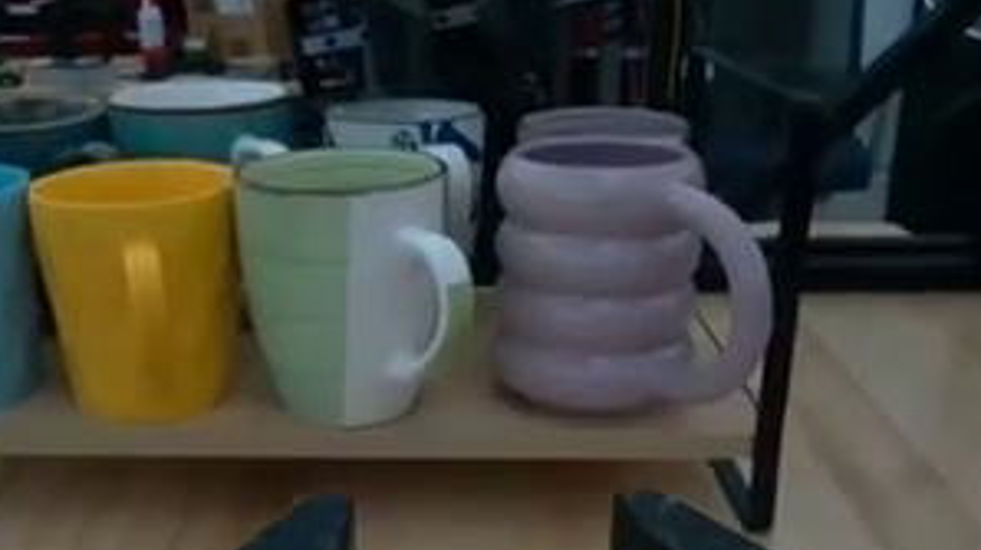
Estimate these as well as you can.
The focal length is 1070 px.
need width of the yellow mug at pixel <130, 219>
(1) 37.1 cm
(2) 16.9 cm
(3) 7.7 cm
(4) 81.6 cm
(3)
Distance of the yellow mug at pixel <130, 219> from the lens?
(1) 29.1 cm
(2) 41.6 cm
(2)
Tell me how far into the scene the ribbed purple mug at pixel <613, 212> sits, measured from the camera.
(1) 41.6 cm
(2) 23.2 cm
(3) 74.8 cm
(1)
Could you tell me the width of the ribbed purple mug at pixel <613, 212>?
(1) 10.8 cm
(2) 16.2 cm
(1)
